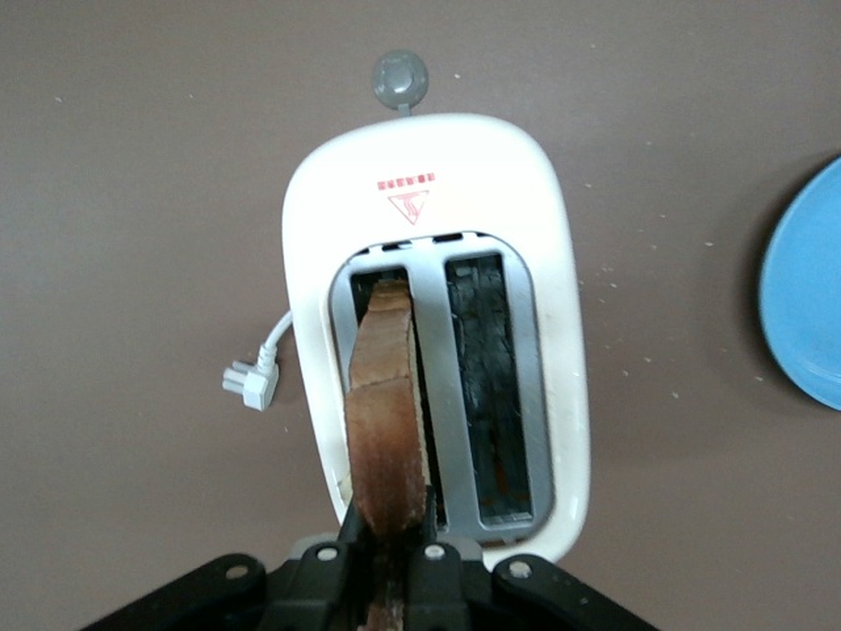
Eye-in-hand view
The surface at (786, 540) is 0.0 cm above the table.
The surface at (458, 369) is 15.6 cm above the table.
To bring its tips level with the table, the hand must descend 23.1 cm.
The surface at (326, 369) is 16.1 cm above the table.
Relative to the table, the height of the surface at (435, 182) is 16.3 cm.
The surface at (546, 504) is 15.9 cm above the table.
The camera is 37.8 cm above the table.
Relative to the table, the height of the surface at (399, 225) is 16.2 cm.
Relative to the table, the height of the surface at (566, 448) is 16.0 cm.
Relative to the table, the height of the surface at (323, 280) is 16.2 cm.
